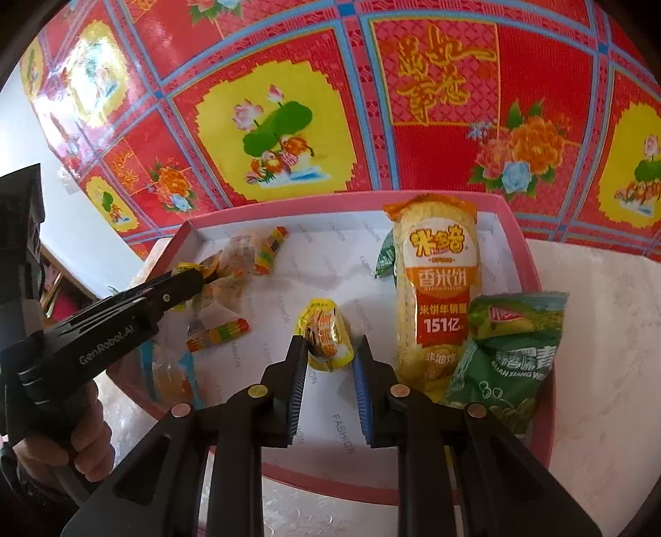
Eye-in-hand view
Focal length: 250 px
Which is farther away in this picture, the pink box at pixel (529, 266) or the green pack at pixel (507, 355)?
The pink box

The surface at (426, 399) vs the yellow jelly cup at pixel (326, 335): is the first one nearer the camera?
Yep

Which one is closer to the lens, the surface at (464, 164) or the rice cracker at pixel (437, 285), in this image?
The rice cracker at pixel (437, 285)

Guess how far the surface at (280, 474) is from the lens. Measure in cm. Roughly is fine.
8 cm

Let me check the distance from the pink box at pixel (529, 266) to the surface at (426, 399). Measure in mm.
92 mm

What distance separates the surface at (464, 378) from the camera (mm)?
83 mm

